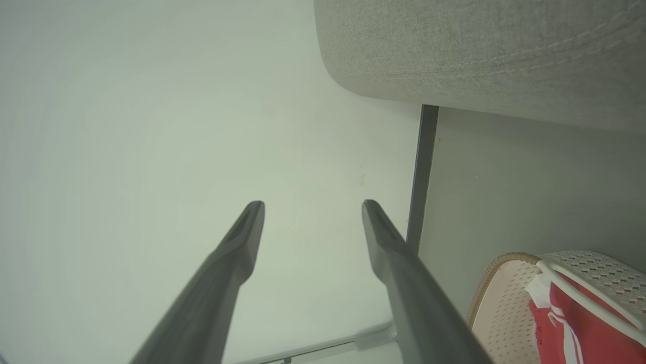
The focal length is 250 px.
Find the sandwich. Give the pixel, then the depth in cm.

not in this picture

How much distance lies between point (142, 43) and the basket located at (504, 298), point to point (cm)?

76.5

